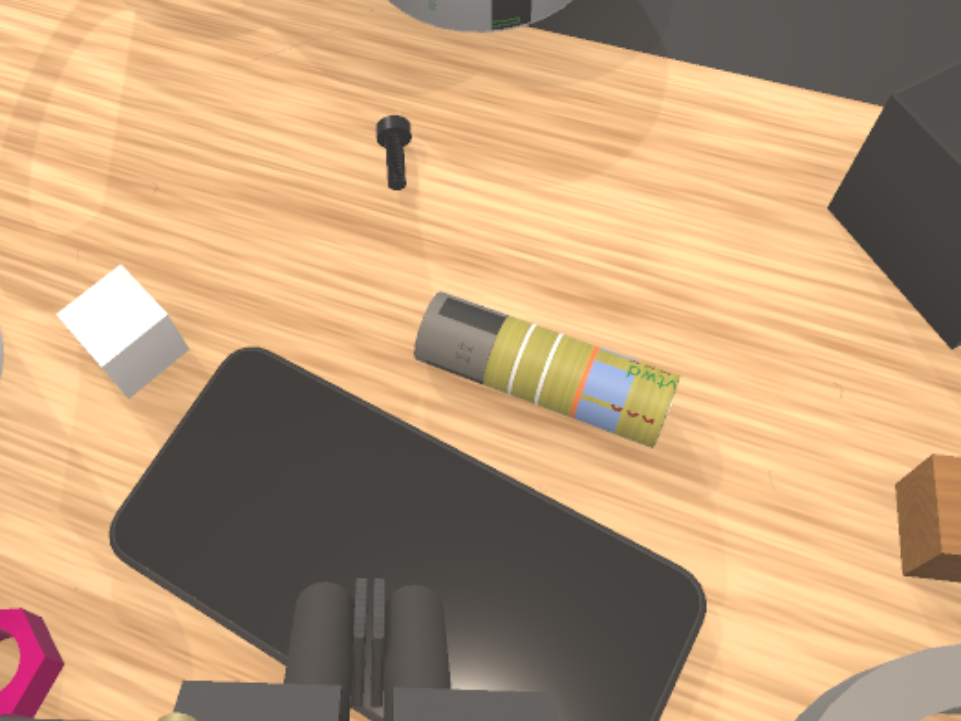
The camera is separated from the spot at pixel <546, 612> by 24.7 centimeters.
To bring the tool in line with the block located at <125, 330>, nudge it left.
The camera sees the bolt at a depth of 31.6 centimeters.
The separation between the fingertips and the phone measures 12.1 centimeters.
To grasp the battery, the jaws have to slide right.
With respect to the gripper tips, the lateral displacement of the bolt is 0.4 centimeters to the right.
